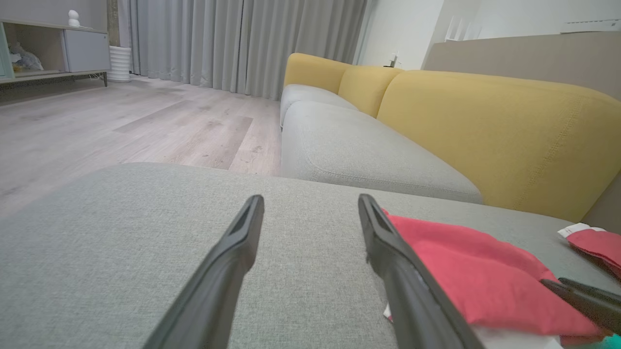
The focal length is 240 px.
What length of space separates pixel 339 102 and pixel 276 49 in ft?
6.486

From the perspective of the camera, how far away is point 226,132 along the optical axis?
67.58 inches

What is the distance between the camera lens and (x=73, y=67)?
69.04 inches

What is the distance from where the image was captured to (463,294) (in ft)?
0.634

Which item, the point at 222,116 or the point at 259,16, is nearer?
the point at 222,116

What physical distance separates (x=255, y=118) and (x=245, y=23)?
5.477 feet

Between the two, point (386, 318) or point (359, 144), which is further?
point (359, 144)

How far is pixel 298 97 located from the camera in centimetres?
171.2

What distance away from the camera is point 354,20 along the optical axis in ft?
10.320

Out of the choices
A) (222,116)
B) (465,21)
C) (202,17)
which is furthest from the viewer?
(202,17)

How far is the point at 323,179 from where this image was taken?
582 millimetres

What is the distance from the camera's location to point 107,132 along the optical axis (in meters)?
1.302

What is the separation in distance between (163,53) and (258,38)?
125.6cm

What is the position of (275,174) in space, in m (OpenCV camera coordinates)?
(-0.184, -0.057, 1.261)

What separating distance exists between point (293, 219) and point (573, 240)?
17.63 inches

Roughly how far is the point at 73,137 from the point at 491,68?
213.7 cm

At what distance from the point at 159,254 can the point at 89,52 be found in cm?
266.7

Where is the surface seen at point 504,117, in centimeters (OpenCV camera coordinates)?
(59.7, -20.7, 70.5)

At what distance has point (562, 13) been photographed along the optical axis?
3.421ft

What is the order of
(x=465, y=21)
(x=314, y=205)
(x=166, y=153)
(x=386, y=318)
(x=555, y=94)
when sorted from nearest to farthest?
1. (x=386, y=318)
2. (x=314, y=205)
3. (x=555, y=94)
4. (x=166, y=153)
5. (x=465, y=21)

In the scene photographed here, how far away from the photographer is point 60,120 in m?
1.319

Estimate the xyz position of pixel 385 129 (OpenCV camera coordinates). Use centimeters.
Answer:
(35.6, -26.2, 110.9)

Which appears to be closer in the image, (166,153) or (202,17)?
(166,153)
